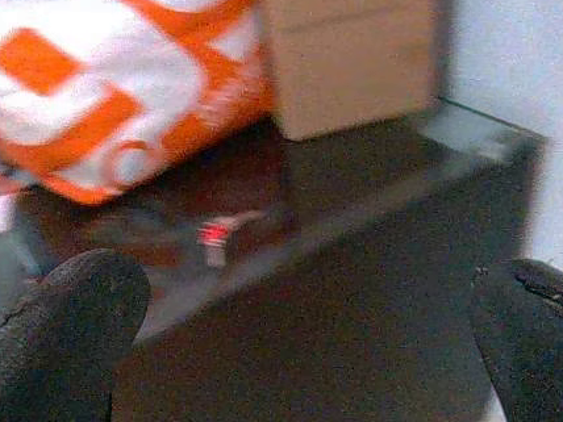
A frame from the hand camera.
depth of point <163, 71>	53.0 centimetres.
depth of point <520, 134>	56.9 centimetres.
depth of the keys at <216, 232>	49.2 centimetres.
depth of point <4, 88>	48.5 centimetres.
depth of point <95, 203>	55.4 centimetres.
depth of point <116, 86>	51.2 centimetres.
